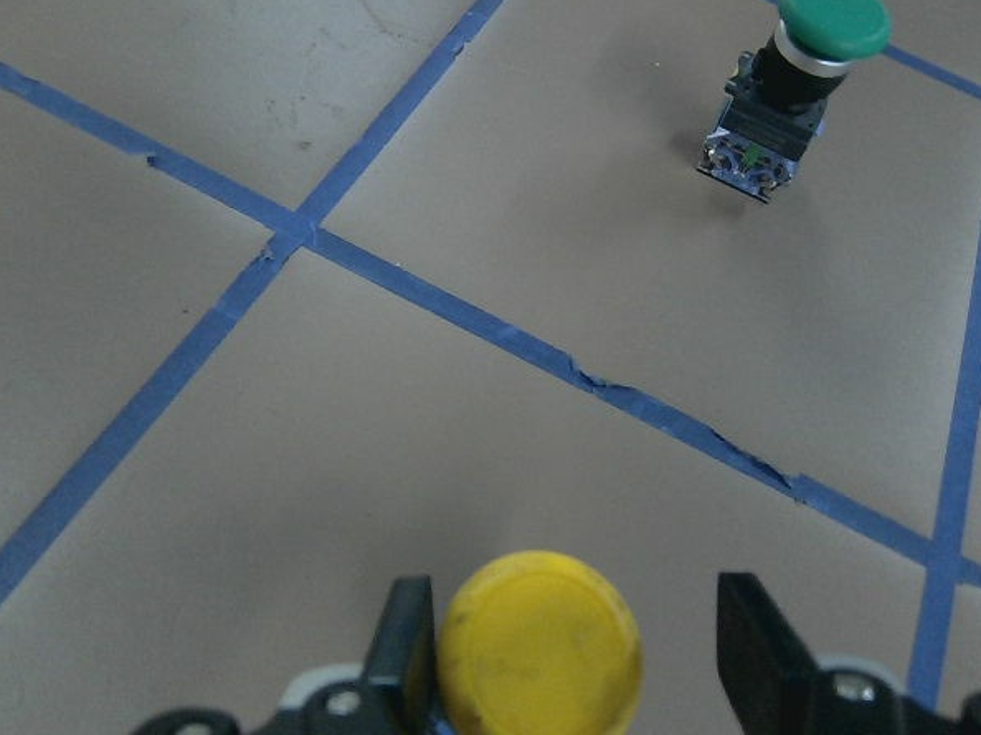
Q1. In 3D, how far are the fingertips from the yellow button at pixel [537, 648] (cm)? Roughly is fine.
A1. 2 cm

